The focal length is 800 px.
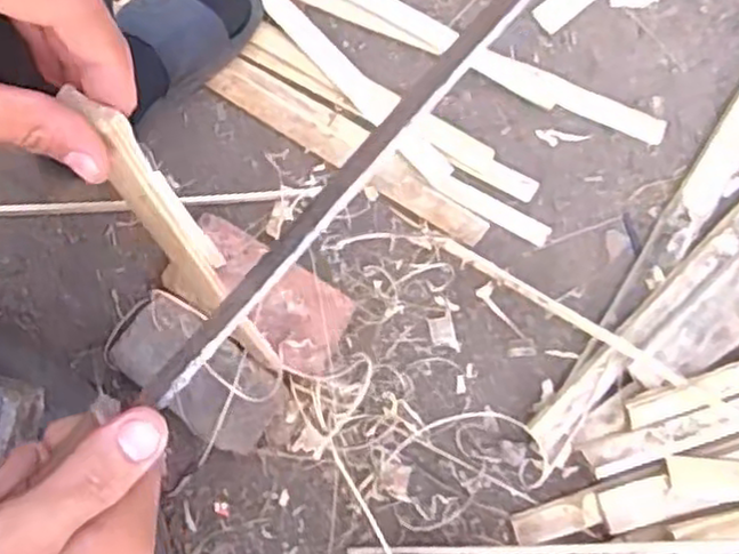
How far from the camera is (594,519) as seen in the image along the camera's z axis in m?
0.824

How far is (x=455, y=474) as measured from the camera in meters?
0.819

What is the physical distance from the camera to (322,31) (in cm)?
84.4

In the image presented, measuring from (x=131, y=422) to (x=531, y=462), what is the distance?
614 millimetres

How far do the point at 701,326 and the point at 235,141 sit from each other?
0.488 metres

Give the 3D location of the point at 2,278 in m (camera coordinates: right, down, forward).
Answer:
(-0.368, 0.003, 0.759)

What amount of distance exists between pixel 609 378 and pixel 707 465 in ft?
0.360

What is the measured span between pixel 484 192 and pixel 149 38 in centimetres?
37.5

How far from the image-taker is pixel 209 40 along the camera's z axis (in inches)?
29.98

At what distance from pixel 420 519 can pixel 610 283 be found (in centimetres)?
29.7

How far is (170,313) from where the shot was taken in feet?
2.385

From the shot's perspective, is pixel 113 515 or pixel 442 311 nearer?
pixel 113 515

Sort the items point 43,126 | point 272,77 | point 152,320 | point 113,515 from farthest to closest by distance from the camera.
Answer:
point 272,77
point 152,320
point 113,515
point 43,126

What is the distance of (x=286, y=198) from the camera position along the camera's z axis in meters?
0.810

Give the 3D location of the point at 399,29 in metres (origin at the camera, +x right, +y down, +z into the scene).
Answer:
(0.029, -0.266, 0.851)

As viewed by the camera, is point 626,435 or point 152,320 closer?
point 152,320

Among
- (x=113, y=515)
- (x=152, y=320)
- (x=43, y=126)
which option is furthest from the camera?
(x=152, y=320)

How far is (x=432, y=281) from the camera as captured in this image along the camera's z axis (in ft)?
2.692

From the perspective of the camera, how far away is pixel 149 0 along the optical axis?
0.751 m

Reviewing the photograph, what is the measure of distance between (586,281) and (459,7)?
0.316 metres

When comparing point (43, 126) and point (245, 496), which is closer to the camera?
point (43, 126)

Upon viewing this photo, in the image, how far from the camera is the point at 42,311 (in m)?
0.759

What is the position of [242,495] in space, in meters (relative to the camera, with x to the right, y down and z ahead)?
(-0.125, 0.206, 0.785)
